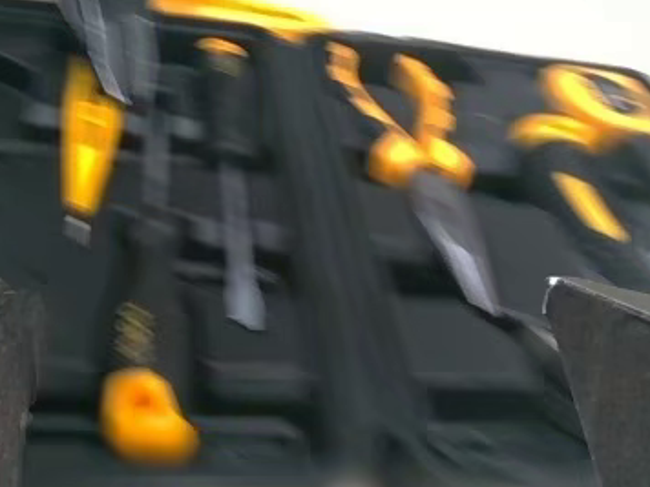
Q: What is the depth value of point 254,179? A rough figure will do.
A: Depth: 25cm.
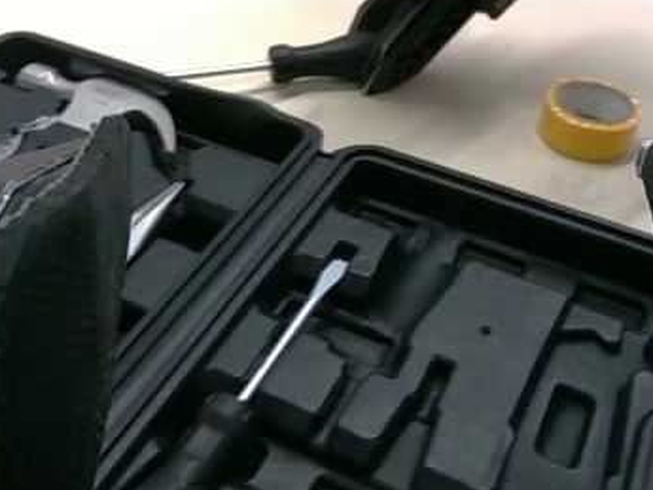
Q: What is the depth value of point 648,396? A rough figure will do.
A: Depth: 24cm.
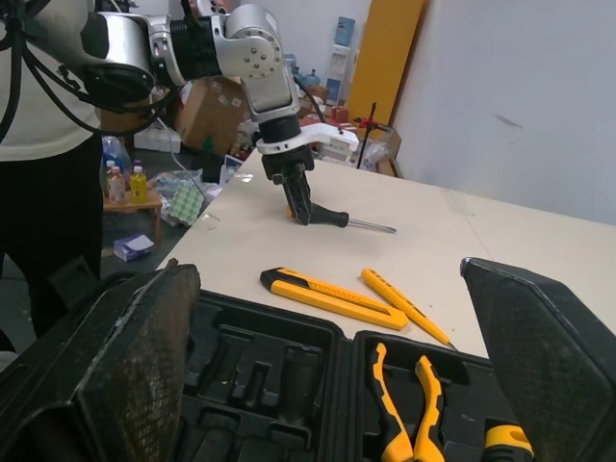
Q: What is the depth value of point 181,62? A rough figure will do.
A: Depth: 37cm.
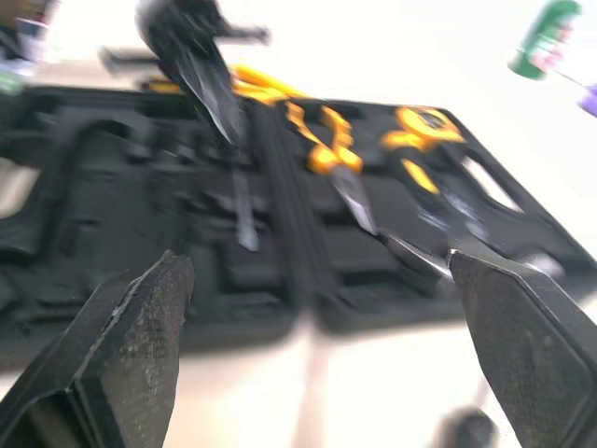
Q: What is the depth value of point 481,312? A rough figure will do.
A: Depth: 8cm.
